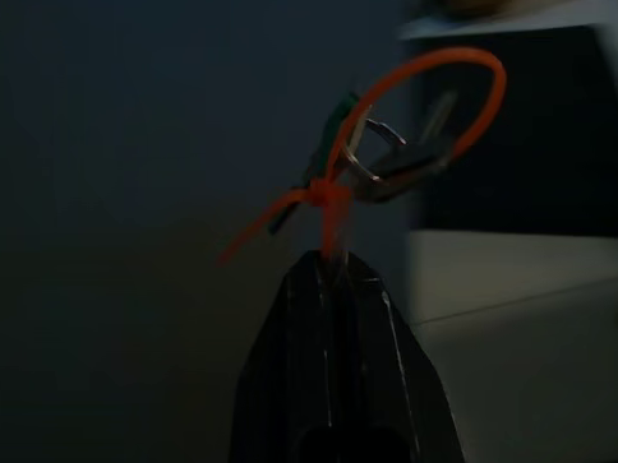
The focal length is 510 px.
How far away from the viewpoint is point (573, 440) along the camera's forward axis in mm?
866

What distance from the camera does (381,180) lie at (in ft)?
0.326

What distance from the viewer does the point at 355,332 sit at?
0.264 feet

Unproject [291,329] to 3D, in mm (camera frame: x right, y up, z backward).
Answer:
(-3, -15, -81)

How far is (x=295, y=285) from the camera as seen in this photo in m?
0.091

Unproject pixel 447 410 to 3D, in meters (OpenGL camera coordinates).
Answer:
(0.019, -0.024, -0.072)

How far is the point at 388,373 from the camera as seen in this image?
74mm

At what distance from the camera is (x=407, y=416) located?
0.069 metres

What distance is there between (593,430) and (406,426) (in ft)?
3.177

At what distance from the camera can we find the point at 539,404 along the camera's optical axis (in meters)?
0.881

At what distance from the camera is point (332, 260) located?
0.098 meters

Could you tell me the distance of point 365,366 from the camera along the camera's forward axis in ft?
0.243

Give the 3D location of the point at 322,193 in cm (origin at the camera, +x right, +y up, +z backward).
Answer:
(0.2, 0.7, -9.9)
